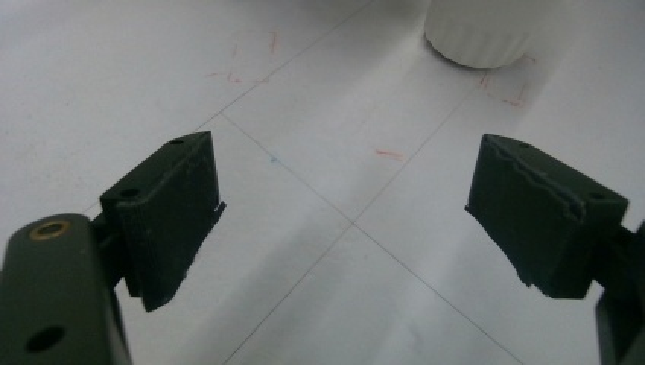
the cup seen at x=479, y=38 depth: 172 millimetres
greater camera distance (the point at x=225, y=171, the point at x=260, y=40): the point at x=260, y=40
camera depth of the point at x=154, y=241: 73 millimetres
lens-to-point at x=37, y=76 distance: 185 millimetres
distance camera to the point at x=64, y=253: 62 millimetres
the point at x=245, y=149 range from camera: 166 millimetres
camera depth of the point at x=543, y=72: 196 millimetres
